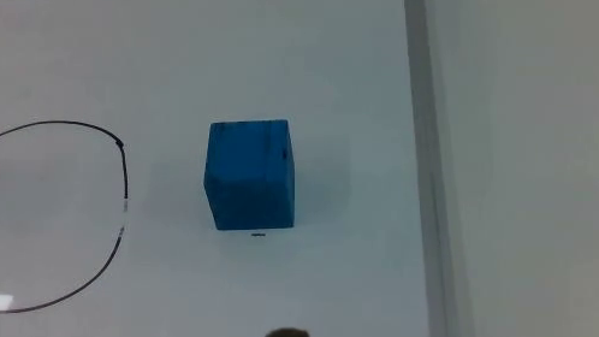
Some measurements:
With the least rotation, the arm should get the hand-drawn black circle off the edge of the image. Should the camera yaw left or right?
right
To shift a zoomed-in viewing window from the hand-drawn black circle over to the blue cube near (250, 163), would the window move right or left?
right
